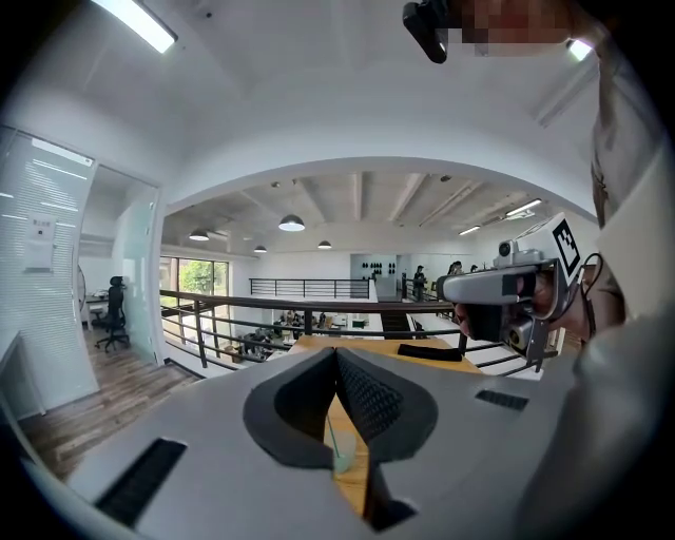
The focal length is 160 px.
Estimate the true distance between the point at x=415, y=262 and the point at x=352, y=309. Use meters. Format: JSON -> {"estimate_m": 6.3}
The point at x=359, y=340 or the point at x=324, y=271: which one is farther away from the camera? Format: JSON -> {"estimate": "point at x=324, y=271"}
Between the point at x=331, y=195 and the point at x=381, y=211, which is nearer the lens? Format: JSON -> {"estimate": "point at x=331, y=195"}
